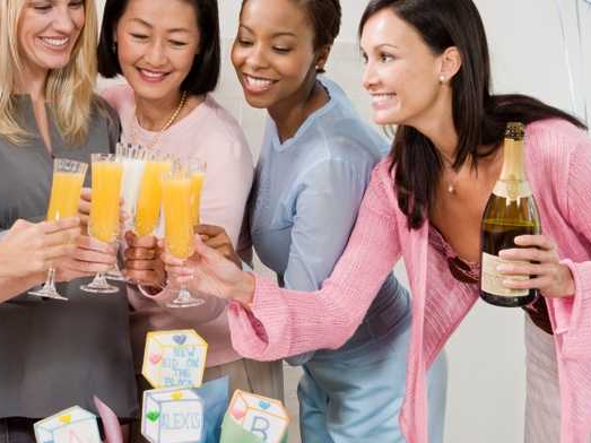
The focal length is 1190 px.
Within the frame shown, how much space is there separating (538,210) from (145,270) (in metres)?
0.76

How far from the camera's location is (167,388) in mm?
1915

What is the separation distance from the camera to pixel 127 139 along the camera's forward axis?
2.58 m

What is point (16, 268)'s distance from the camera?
6.59ft

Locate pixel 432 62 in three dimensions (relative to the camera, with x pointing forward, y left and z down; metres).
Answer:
(2.31, -0.26, -0.31)

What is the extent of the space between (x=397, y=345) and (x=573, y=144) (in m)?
0.69

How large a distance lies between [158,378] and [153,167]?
1.33ft

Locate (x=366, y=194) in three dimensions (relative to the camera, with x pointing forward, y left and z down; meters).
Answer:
(2.48, -0.15, -0.06)

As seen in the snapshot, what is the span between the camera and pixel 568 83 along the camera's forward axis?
376cm

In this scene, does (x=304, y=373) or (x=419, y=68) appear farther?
(x=304, y=373)

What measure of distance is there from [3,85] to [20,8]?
0.52ft

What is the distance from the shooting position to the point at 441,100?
2328 mm

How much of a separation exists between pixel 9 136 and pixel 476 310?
6.27 feet

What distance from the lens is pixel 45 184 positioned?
236 cm

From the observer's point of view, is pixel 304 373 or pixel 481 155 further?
pixel 304 373

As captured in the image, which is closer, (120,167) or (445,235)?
(120,167)

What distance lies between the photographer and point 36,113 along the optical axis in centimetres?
242

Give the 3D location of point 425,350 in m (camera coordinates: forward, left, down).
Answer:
(2.51, -0.27, 0.27)

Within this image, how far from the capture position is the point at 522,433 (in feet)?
12.8

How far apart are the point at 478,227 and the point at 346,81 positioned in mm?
1169

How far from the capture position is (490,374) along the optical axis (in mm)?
3836
